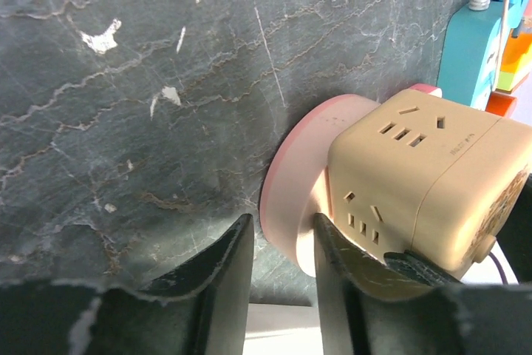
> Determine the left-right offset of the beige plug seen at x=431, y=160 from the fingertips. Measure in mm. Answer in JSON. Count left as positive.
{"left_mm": -51}
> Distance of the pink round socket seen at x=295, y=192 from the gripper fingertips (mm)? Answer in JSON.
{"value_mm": 17}
